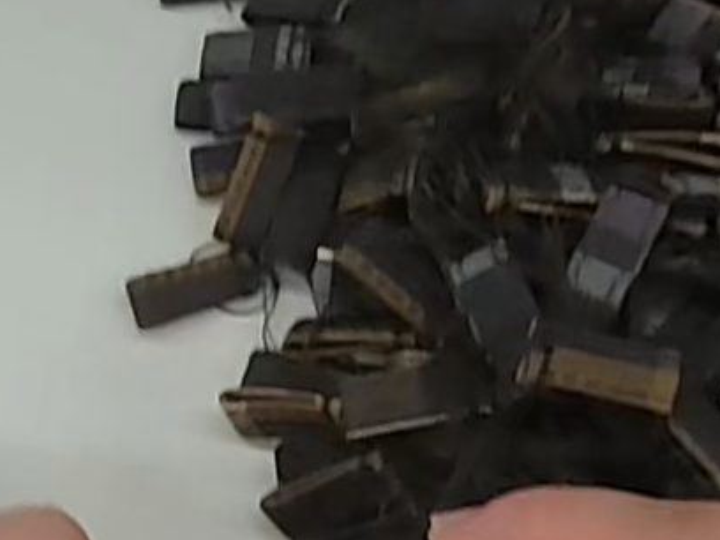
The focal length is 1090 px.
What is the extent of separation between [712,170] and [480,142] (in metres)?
0.038

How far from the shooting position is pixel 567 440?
0.559ft

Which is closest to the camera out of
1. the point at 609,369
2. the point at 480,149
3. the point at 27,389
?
the point at 609,369

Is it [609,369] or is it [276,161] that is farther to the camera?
[276,161]

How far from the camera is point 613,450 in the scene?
0.565 ft

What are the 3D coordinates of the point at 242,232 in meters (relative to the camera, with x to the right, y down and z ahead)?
(-0.022, -0.007, 0.199)

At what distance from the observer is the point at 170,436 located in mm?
195

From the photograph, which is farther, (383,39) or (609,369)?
(383,39)

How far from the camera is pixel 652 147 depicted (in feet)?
0.596

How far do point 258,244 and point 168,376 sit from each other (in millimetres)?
29

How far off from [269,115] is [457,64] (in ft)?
0.116

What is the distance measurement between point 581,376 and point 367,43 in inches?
3.06

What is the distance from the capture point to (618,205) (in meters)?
0.175

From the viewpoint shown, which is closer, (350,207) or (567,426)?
(567,426)

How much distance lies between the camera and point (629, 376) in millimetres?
167

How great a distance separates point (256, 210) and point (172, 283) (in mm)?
20

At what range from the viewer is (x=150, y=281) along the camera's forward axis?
0.645 feet

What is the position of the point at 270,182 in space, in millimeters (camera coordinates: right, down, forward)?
(-16, -16, 199)

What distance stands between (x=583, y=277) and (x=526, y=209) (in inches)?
0.60

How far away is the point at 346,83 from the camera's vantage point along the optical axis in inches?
7.98

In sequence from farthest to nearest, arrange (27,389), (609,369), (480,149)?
(27,389)
(480,149)
(609,369)

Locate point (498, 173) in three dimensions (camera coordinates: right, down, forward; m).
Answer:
(0.023, -0.016, 0.183)

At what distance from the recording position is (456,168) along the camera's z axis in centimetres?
18.6
